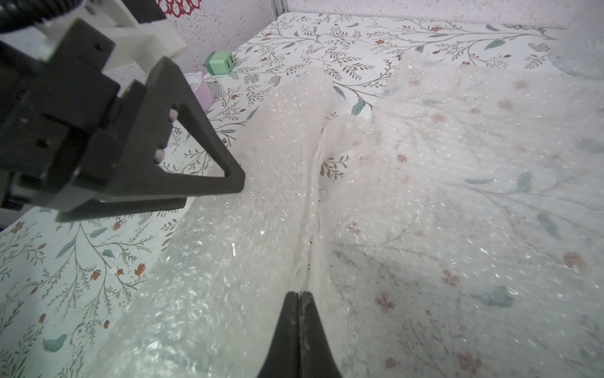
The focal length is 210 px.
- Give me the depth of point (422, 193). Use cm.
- 21.1 cm
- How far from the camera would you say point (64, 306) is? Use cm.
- 22.4 cm
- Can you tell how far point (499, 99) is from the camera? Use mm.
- 254 mm
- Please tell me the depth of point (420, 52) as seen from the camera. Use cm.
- 33.7 cm
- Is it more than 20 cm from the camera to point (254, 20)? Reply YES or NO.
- YES
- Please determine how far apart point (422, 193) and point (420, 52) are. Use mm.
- 251 mm
